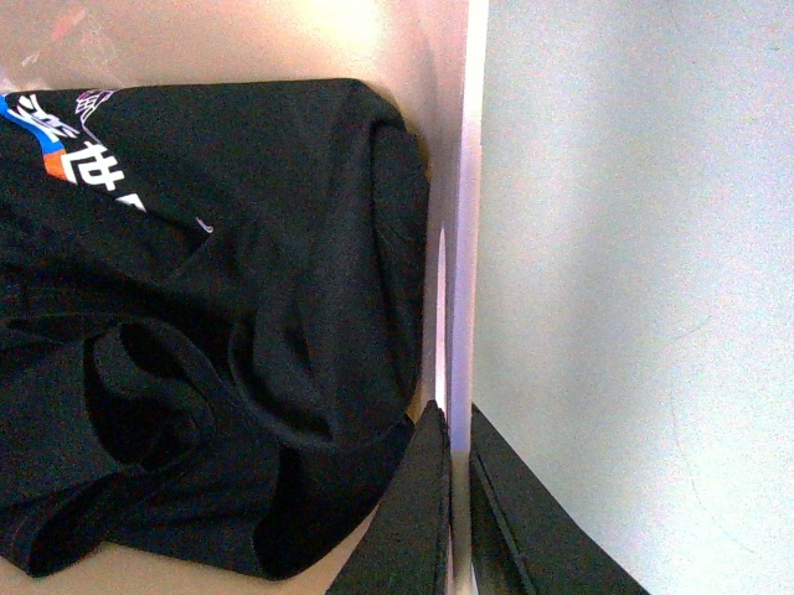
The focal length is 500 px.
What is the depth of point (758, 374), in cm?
33.7
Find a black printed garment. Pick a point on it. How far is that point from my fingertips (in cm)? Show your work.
Where the fingertips would meet: at (436, 414), depth ≈ 10.0 cm
Black printed garment: at (214, 242), depth ≈ 26.0 cm
Ahead = object depth - fingertip depth = 26.0 - 10.0 = 16.0 cm
Right of the fingertips ≈ -10.5 cm
Down from the fingertips ≈ -5.5 cm
Distance = √(ahead² + right² + down²) = √(16.0² + (-10.5)² + (-5.5)²) = 19.9 cm
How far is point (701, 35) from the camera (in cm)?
34.8
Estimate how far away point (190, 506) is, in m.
0.267
